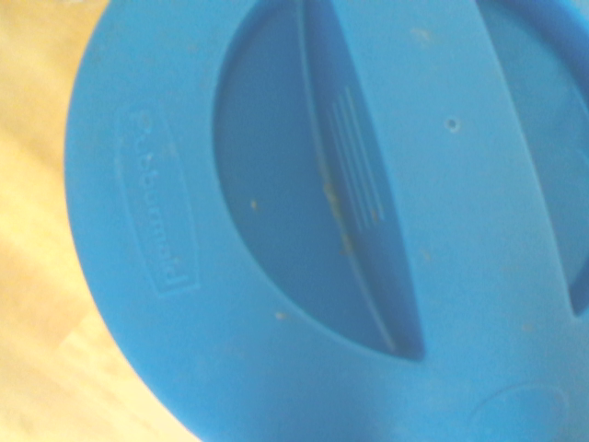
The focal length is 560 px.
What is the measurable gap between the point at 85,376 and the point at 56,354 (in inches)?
1.09

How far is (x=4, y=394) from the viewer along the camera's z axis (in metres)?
0.419

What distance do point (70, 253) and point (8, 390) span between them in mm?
114

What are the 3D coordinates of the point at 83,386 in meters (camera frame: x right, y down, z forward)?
(-0.164, 0.131, 0.434)

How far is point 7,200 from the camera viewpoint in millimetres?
390

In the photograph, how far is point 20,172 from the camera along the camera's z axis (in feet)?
1.275

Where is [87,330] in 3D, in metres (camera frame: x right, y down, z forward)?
(-0.157, 0.086, 0.426)

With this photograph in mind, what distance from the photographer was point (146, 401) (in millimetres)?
451

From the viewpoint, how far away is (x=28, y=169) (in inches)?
15.33

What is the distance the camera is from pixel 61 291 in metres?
0.414

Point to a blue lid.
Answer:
(323, 221)

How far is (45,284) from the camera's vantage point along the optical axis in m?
0.410

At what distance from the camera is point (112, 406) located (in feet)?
1.450
